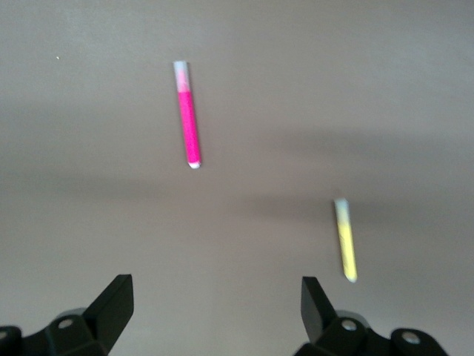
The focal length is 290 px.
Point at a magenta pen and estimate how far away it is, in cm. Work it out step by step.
Position in the image: (185, 96)
Opposite edges: (180, 60), (195, 168)
Span in pixels = sqrt((195 - 180)**2 + (168 - 60)**2) = 109 px
Actual span ~ 13.5 cm
Distance from the camera = focal length * actual span / span in pixels = 290 * 13.5 / 109 = 35.9 cm
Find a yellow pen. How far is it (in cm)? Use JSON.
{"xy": [341, 204], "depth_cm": 39.9}
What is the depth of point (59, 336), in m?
0.099
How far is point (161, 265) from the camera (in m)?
0.435
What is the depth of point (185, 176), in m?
0.392
